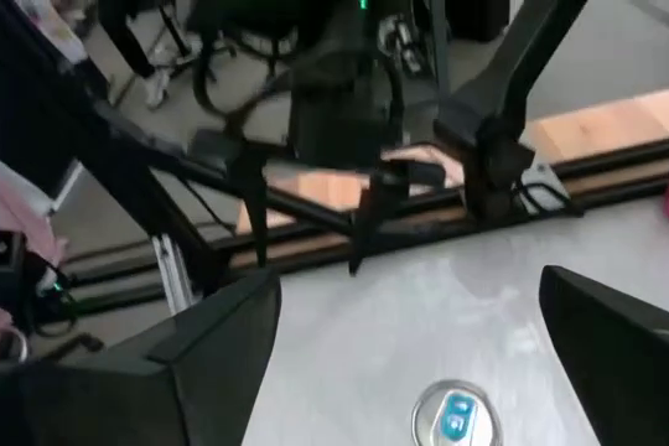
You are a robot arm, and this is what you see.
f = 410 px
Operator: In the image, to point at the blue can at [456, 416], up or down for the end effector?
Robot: down
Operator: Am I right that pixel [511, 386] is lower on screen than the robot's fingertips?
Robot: yes
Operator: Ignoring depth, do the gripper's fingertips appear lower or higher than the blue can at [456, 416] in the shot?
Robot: higher
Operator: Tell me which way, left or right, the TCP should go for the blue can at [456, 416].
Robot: right
